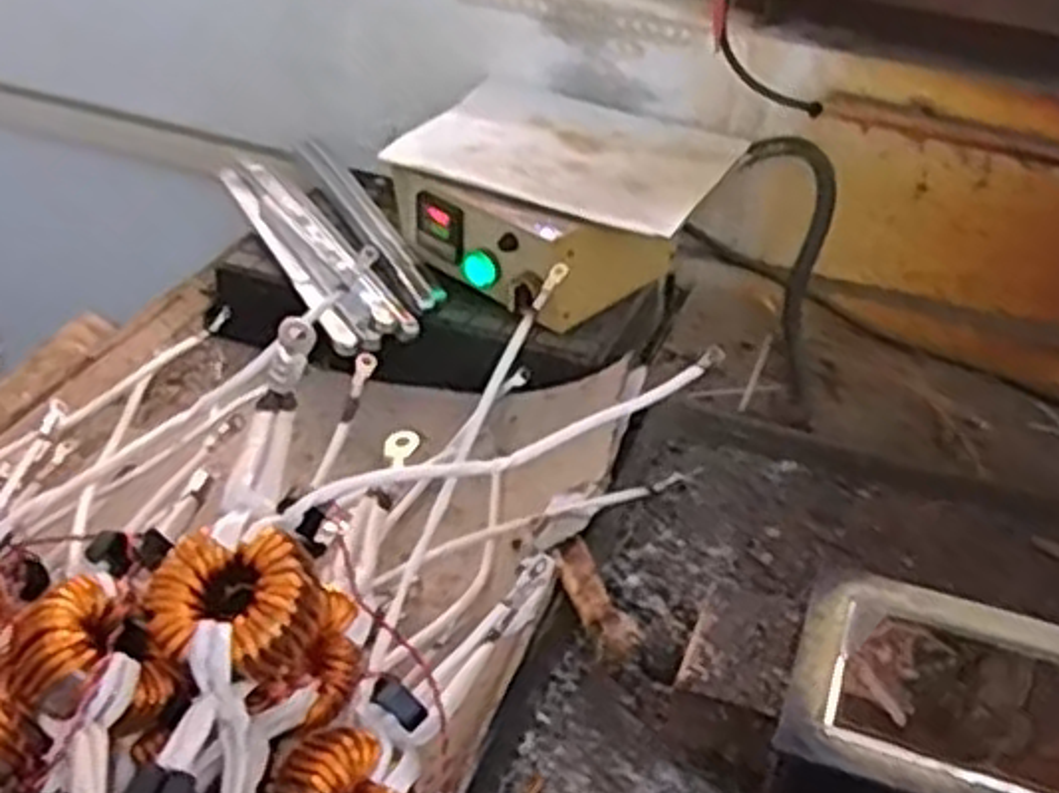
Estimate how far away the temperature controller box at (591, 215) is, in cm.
94.7
